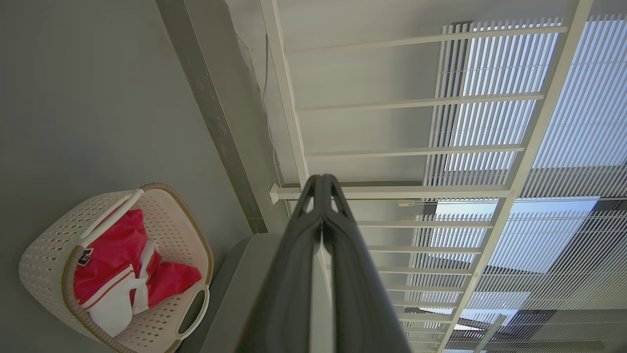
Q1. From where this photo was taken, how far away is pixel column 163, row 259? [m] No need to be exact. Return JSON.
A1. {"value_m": 0.53}

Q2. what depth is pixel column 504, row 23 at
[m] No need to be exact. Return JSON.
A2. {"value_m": 0.70}

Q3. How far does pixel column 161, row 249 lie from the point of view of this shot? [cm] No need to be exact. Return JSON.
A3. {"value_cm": 52}

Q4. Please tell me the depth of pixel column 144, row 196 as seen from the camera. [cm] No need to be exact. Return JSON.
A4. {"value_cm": 43}

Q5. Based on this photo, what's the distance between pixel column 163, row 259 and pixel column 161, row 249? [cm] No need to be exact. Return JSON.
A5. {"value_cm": 3}

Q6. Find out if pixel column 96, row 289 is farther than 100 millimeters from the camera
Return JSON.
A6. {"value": true}

